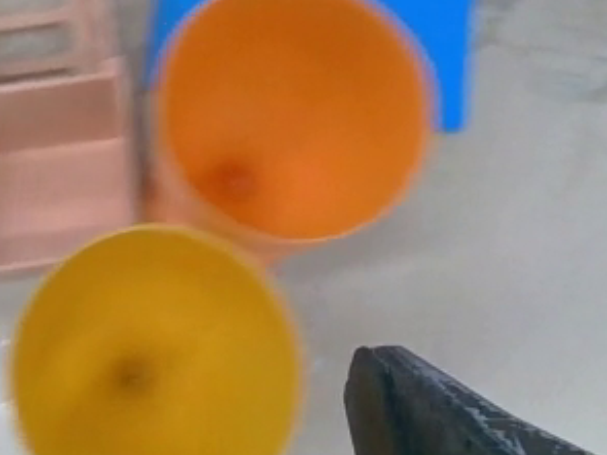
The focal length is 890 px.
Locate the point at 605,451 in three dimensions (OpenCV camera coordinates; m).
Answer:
(0.140, 0.106, 0.446)

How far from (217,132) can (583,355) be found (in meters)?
0.221

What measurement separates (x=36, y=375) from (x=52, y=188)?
0.165m

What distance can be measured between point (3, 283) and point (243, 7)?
0.192 metres

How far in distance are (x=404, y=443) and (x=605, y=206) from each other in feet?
1.178

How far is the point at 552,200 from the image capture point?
462 mm

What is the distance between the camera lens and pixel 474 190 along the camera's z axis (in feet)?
1.488

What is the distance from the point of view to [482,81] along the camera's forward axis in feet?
1.524

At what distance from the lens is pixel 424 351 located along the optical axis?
0.434 meters

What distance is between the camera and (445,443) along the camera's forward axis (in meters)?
0.123

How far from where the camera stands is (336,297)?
0.428 meters

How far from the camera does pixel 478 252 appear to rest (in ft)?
1.472

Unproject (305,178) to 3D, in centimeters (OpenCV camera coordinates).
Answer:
(-0.1, -1.9, 34.6)

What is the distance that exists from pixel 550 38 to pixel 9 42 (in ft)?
0.902

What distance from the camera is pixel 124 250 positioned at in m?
0.257

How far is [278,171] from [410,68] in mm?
98

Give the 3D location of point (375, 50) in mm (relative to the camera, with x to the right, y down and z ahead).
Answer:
(21, -56, 284)

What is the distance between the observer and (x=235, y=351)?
11.64 inches
